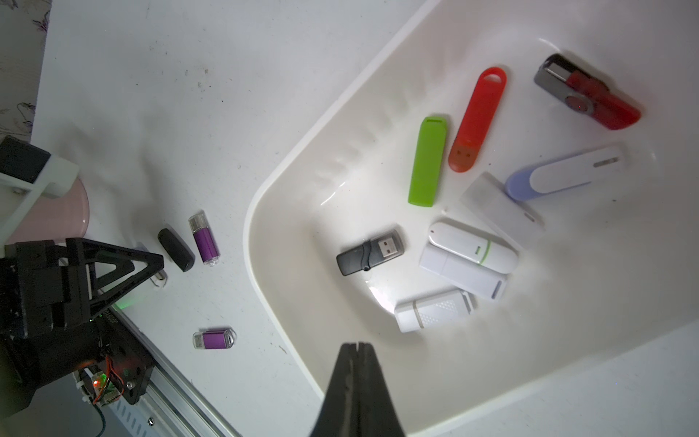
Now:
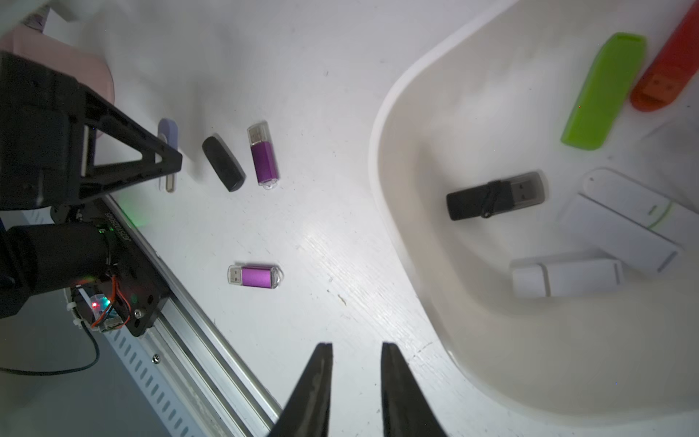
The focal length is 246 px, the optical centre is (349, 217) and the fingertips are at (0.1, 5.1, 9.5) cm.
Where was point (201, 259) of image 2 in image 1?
[173, 330]
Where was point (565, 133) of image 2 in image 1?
[409, 196]
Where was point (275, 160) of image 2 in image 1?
[214, 241]
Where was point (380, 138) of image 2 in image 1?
[249, 244]
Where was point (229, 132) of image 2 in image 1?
[178, 222]
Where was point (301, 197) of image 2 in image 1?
[238, 268]
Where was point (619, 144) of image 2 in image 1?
[450, 198]
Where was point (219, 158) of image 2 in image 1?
[172, 245]
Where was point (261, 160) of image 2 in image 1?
[203, 243]
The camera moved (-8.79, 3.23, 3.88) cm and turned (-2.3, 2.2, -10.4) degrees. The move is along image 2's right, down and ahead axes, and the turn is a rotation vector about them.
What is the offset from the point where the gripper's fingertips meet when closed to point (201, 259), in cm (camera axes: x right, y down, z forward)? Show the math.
In image 1: (173, 330)
Lens distortion: small
With the camera's turn undone = (173, 330) rotated by (2.3, -2.2, 10.4) degrees = (144, 287)
Parallax in x = 144 − 201 = -57 px
Pixels from centre = 144 − 349 = -205 px
Depth = (focal length × move right − pixels from centre × move ahead) / parallax = (246 × (-8.79) − (-205) × 3.88) / (-57) = (-2162.34 − (-795.4)) / (-57) = -1366.94 / (-57) = 24.0 cm
Right of the camera ≈ -14.6 cm
Down from the camera ≈ 3.9 cm
Offset = (right, down, depth) − fingertips = (-14.6, 3.9, 24.0) − (0.1, 5.1, 9.5) = (-14.7, -1.2, 14.5) cm
If I closed now, would that point be between the fingertips? no
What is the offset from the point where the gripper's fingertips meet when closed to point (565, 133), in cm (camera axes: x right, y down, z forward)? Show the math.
In image 1: (409, 196)
Lens distortion: small
With the camera's turn undone = (409, 196) rotated by (2.3, -2.2, 10.4) degrees = (403, 197)
Parallax in x = 403 − 565 = -162 px
Pixels from centre = 403 − 349 = 54 px
Depth = (focal length × move right − pixels from centre × move ahead) / parallax = (246 × (-8.79) − 54 × 3.88) / (-162) = (-2162.34 − 209.52) / (-162) = -2371.86 / (-162) = 14.6 cm
Right of the camera ≈ 12.8 cm
Down from the camera ≈ -4.6 cm
Offset = (right, down, depth) − fingertips = (12.8, -4.6, 14.6) − (0.1, 5.1, 9.5) = (12.7, -9.7, 5.1) cm
If I closed now, would that point be between the fingertips? no
